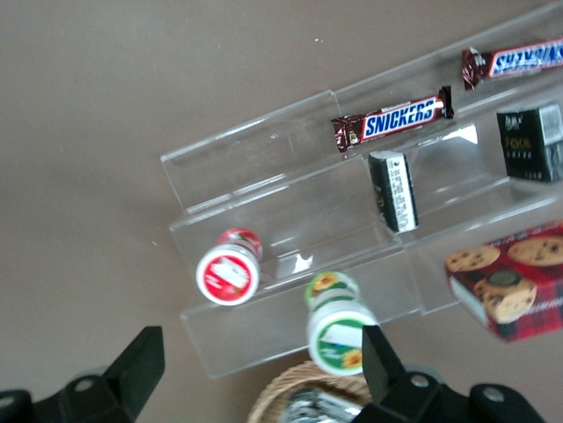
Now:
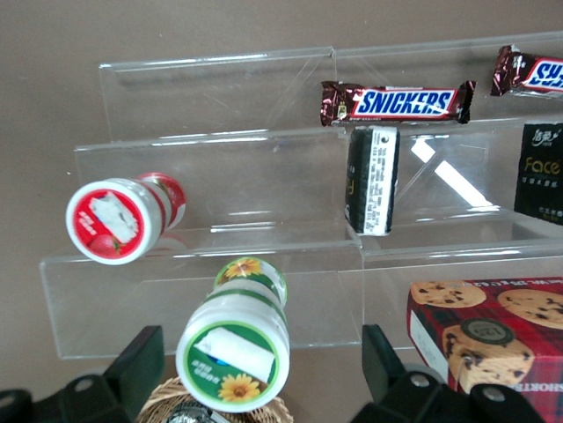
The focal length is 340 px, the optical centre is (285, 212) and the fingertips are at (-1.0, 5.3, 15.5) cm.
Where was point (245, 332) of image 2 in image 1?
[349, 323]
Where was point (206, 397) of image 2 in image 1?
[334, 369]
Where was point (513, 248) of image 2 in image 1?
[513, 209]
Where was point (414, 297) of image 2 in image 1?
[449, 268]
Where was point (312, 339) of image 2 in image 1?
[385, 316]
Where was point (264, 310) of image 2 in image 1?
[354, 305]
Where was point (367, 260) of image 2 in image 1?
[408, 250]
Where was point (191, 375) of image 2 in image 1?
[323, 358]
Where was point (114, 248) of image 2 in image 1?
[235, 293]
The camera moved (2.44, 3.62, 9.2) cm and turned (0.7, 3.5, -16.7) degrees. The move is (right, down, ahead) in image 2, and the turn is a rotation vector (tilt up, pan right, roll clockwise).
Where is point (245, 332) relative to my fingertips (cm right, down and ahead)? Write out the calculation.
Same point in image 1: (349, 323)
Lens distortion: small
Corrected for the turn = (349, 323) rotated by (-0.7, -3.5, 16.7) degrees = (293, 338)
Disparity in x = 293 − 245 = 48 px
Pixels from centre = 293 − 285 = 8 px
Depth = (focal length × move right − pixels from centre × move ahead) ÷ disparity = (340 × 2.44 − 8 × 9.2) ÷ 48 = (829.6 − 73.6) ÷ 48 = 756 ÷ 48 = 15.8 cm
Right of the camera = (x − centre x) × depth ÷ focal length = (245 − 285) × 15.8 ÷ 340 = -1.9 cm
Down from the camera = (y − centre y) × depth ÷ focal length = (332 − 212) × 15.8 ÷ 340 = 5.6 cm
Offset = (right, down, depth) − fingertips = (-1.9, 5.6, 15.8) − (-1.0, 5.3, 15.5) = (-0.9, 0.3, 0.3) cm
Between the fingers? yes
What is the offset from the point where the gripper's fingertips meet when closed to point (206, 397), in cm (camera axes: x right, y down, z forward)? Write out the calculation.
Same point in image 1: (334, 369)
Lens distortion: small
Corrected for the turn = (334, 369) rotated by (-0.7, -3.5, 16.7) degrees = (266, 378)
Disparity in x = 266 − 206 = 60 px
Pixels from centre = 266 − 285 = -19 px
Depth = (focal length × move right − pixels from centre × move ahead) ÷ disparity = (340 × 2.44 − (-19) × 9.2) ÷ 60 = (829.6 − (-174.8)) ÷ 60 = 1004.4 ÷ 60 = 16.7 cm
Right of the camera = (x − centre x) × depth ÷ focal length = (206 − 285) × 16.7 ÷ 340 = -3.9 cm
Down from the camera = (y − centre y) × depth ÷ focal length = (397 − 212) × 16.7 ÷ 340 = 9.1 cm
Offset = (right, down, depth) − fingertips = (-3.9, 9.1, 16.7) − (-1.0, 5.3, 15.5) = (-2.9, 3.8, 1.2) cm
Between the fingers? no
